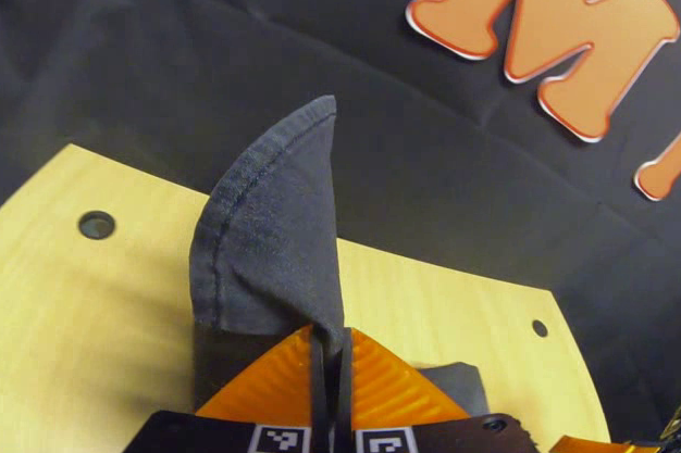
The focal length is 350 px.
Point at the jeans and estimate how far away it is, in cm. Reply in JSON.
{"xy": [274, 243], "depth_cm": 12.9}
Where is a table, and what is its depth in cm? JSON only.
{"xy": [72, 329], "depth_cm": 25.8}
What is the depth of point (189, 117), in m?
0.478
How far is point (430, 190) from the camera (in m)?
0.520
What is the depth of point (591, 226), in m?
0.553
